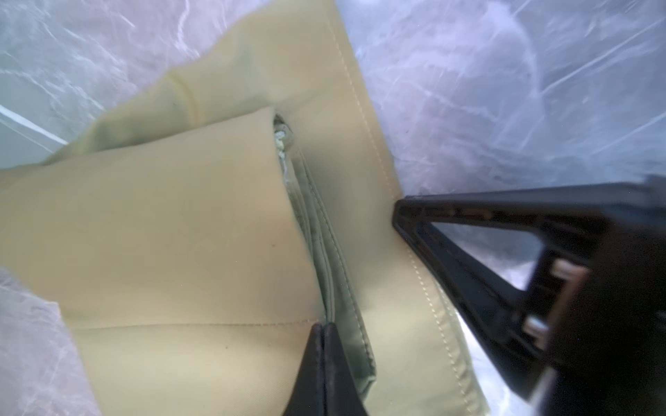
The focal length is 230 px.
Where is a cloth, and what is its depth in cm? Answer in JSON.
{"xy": [139, 214], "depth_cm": 12.4}
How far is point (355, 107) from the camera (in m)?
0.130
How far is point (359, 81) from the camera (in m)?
0.129
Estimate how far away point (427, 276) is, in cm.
13.0
